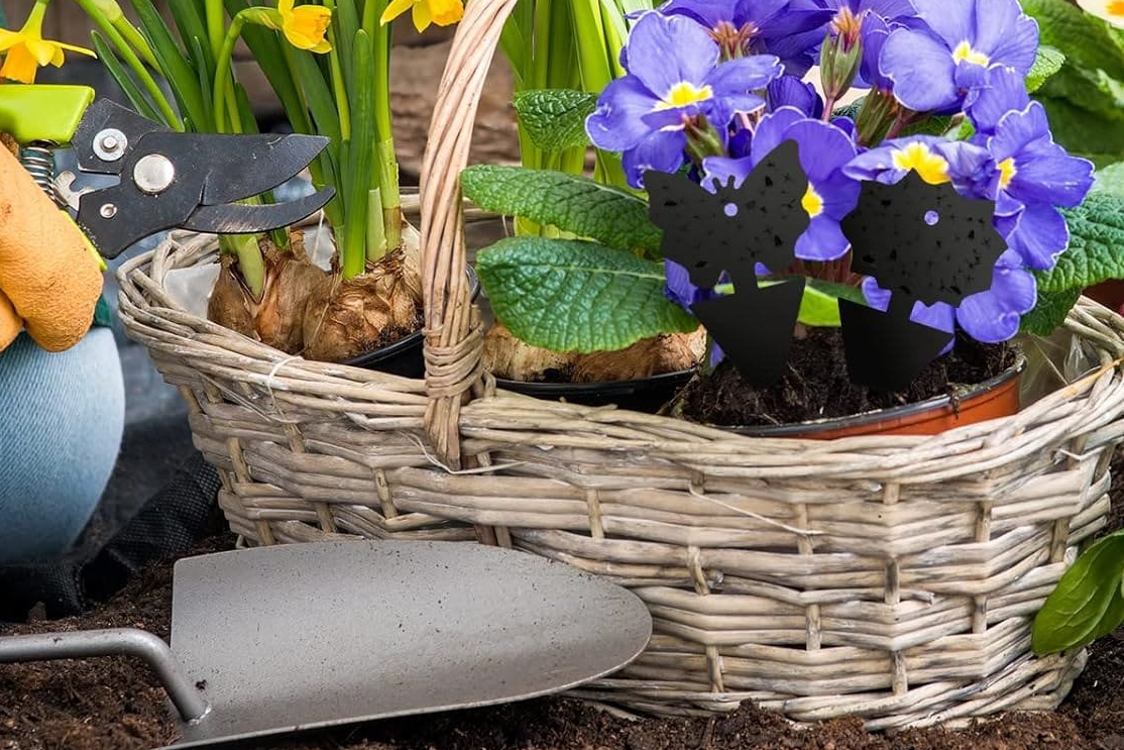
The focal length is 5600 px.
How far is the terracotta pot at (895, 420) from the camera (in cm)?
179.2
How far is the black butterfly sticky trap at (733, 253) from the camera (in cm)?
175.0
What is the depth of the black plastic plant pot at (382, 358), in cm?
190.2
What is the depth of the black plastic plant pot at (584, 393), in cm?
185.2
